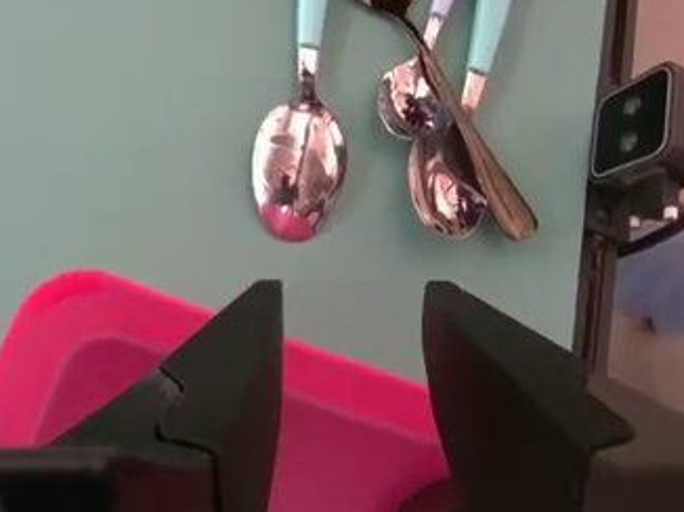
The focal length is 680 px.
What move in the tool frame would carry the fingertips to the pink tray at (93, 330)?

3.2 inches left, 2.9 inches down, 4.5 inches forward

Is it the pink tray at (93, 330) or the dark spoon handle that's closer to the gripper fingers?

the pink tray

